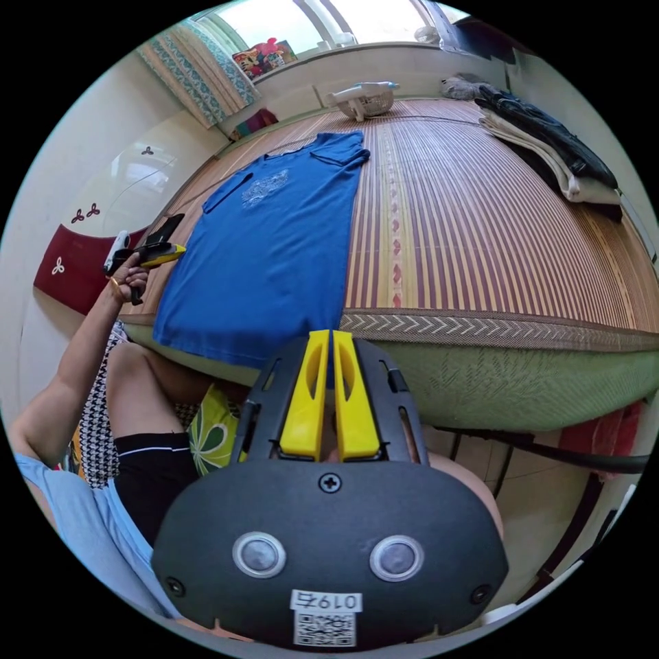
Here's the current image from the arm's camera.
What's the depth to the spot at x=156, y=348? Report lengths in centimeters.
56.4 centimeters.

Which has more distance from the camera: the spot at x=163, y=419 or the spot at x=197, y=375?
The spot at x=197, y=375.

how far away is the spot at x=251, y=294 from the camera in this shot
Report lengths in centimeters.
35.4 centimeters.

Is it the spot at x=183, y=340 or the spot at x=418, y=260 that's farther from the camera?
The spot at x=183, y=340.

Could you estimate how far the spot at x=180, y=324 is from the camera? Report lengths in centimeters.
44.5 centimeters.

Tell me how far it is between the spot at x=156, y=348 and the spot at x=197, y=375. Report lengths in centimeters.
20.8 centimeters.

